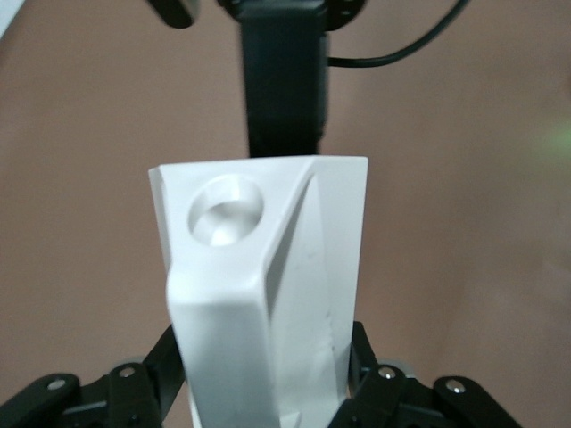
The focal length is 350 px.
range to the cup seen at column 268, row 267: 13.2 cm
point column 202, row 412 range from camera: 15.0 cm
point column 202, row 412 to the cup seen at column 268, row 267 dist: 7.5 cm
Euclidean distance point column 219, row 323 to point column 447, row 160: 55.8 cm
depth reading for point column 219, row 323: 12.6 cm
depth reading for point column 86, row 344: 50.6 cm
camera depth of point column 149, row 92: 56.1 cm
